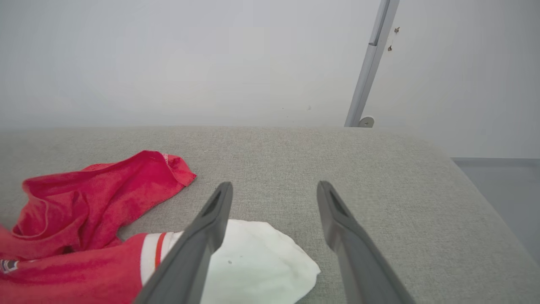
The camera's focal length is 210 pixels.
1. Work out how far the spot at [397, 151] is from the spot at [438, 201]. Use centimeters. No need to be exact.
Roughly 10 cm
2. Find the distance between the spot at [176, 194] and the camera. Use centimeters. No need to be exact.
Roughly 25 cm
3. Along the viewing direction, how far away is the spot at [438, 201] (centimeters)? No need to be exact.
Roughly 26 cm
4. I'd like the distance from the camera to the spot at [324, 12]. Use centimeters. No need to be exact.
Roughly 39 cm
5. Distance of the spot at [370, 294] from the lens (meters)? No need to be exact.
Roughly 0.06 m
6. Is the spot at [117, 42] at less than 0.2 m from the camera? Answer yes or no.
No
